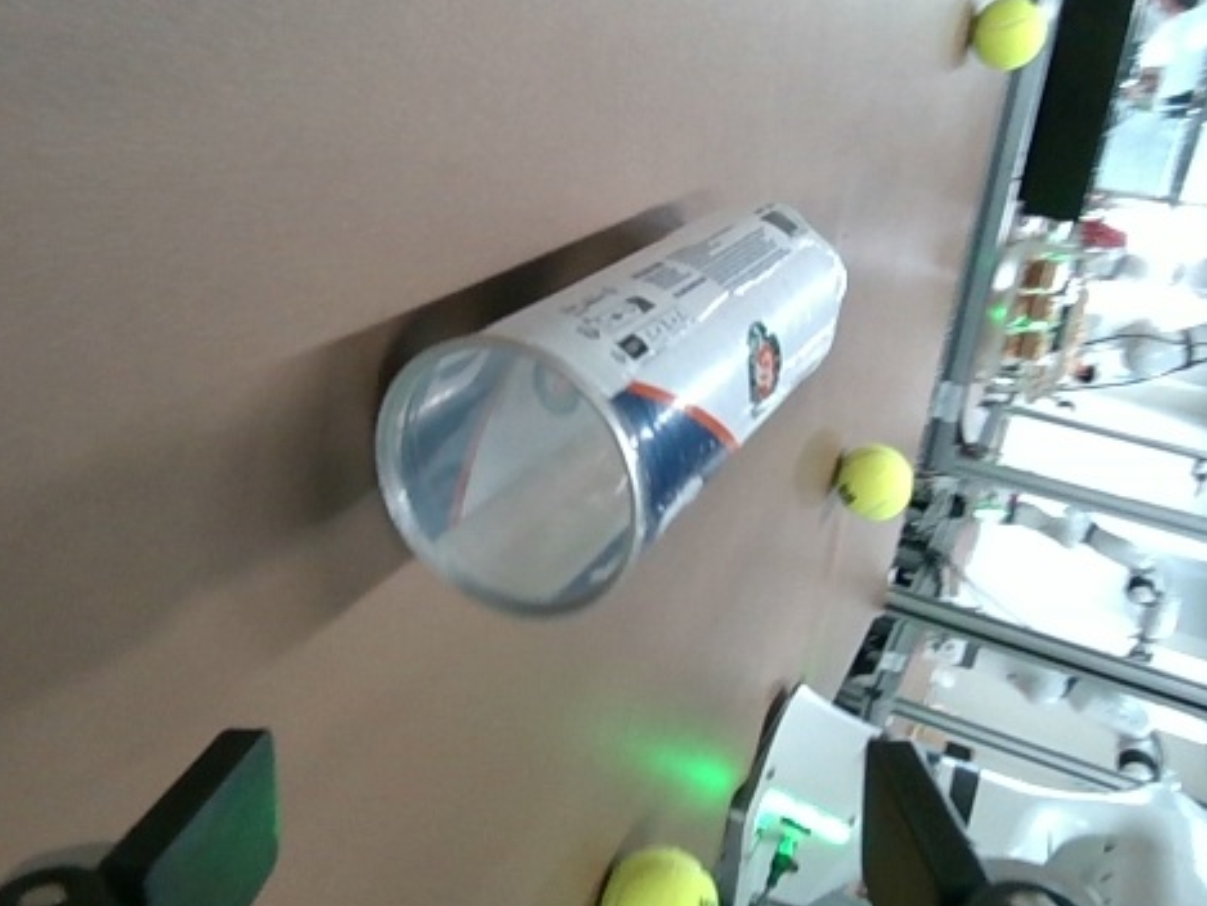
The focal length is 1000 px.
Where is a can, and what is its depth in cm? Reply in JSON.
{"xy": [485, 413], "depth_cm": 25.9}
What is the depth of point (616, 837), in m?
0.554
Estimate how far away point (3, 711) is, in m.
0.177
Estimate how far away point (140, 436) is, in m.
0.189
